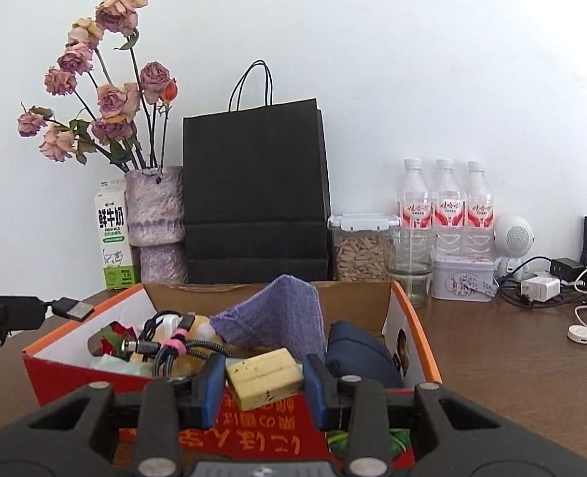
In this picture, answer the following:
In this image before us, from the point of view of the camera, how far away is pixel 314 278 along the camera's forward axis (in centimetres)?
60.1

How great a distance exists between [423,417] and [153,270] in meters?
0.673

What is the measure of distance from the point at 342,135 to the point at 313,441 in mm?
577

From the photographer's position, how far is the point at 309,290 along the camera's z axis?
0.960 feet

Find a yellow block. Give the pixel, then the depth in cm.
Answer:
[263, 377], 12.4 cm

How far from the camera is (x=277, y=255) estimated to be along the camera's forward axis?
61.1 cm

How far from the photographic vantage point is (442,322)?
459mm

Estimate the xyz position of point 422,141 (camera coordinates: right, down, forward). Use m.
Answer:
(0.247, -0.189, 0.644)

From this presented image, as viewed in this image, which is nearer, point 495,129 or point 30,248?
point 495,129

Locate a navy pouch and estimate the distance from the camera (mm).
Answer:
[360, 351], 266 mm

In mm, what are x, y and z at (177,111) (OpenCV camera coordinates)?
(-247, -283, 725)

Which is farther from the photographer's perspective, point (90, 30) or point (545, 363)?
point (90, 30)

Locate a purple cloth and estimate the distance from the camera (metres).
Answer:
(277,315), 0.355 metres

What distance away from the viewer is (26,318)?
124mm

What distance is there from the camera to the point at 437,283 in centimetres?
55.0

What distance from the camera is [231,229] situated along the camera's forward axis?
0.622m

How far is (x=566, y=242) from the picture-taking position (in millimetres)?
607

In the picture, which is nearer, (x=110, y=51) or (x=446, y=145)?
(x=446, y=145)

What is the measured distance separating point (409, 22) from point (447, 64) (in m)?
0.115

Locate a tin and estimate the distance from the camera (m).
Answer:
(463,278), 0.532 m

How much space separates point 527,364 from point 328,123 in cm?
53.6
